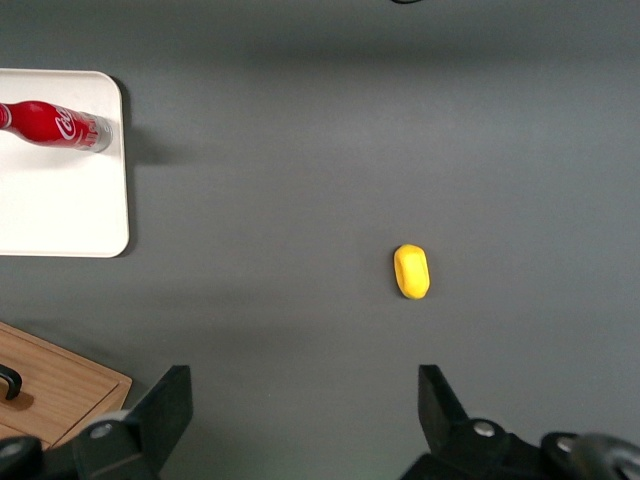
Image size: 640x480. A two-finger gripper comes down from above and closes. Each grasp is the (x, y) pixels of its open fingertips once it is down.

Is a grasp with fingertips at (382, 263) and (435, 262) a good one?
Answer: Yes

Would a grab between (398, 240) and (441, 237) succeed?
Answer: No

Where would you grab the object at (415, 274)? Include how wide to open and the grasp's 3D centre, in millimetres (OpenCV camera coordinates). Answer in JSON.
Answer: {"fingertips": [[388, 272], [430, 266]], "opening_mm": 64, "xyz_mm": [128, 44, 580]}

